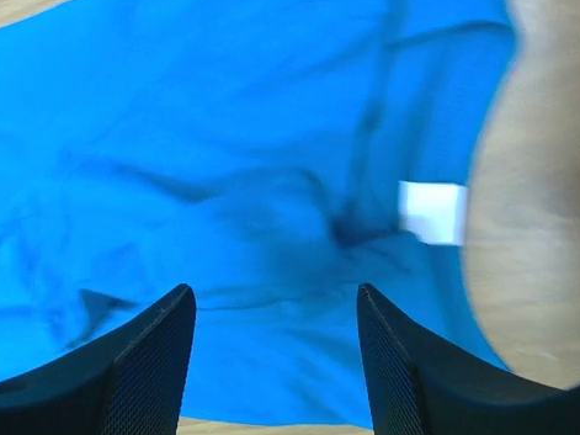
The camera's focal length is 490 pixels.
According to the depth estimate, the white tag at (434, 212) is 20 cm from the camera.
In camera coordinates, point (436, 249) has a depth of 20 cm.
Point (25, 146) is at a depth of 24 cm.
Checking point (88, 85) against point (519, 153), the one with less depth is point (519, 153).
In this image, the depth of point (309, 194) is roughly 21 cm.
